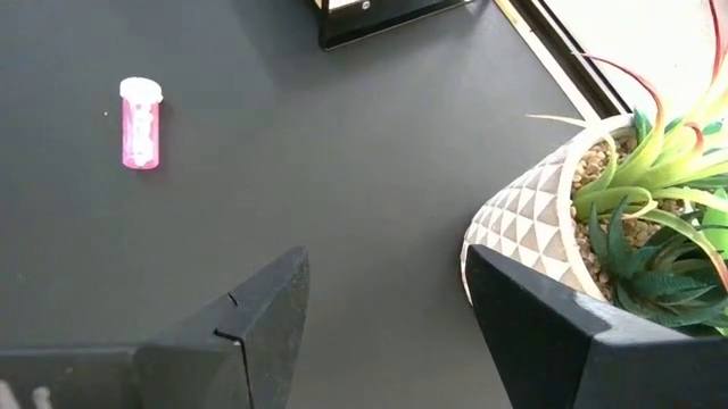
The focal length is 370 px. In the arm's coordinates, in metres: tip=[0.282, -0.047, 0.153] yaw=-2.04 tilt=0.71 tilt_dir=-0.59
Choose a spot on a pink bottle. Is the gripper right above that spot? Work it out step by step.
Pink bottle: pixel (140, 91)
Where the gripper would land: (352, 306)
Error right in the picture ≈ -0.159 m
Error up in the picture ≈ 0.148 m
Picture right, in the arm's axes = (cos(yaw), sin(yaw)) = (cos(-2.04), sin(-2.04)) = (-0.452, -0.892)
Picture up, in the arm's axes = (-sin(yaw), cos(yaw)) = (0.892, -0.452)
Move = error right * picture right + error up * picture up = -0.159 * (-0.452, -0.892) + 0.148 * (0.892, -0.452) = (0.204, 0.075) m
New position = tip + move = (0.282, -0.047) + (0.204, 0.075) = (0.486, 0.028) m
Distance to move = sqrt(0.204^2 + 0.075^2) = 0.217 m
Lined up (within 0.02 m)? 0.217 >= 0.02, so no
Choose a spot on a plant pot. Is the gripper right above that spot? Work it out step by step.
Plant pot: pixel (521, 223)
Where the gripper would land: (352, 306)
Error right in the picture ≈ 0.084 m
Error up in the picture ≈ 0.037 m
Picture right, in the arm's axes = (cos(yaw), sin(yaw)) = (cos(-2.04), sin(-2.04)) = (-0.452, -0.892)
Picture up, in the arm's axes = (-sin(yaw), cos(yaw)) = (0.892, -0.452)
Move = error right * picture right + error up * picture up = 0.084 * (-0.452, -0.892) + 0.037 * (0.892, -0.452) = (-0.005, -0.092) m
New position = tip + move = (0.282, -0.047) + (-0.005, -0.092) = (0.277, -0.139) m
Distance to move = sqrt((-0.005)^2 + (-0.092)^2) = 0.092 m
Lined up (within 0.02 m)? 0.092 >= 0.02, so no
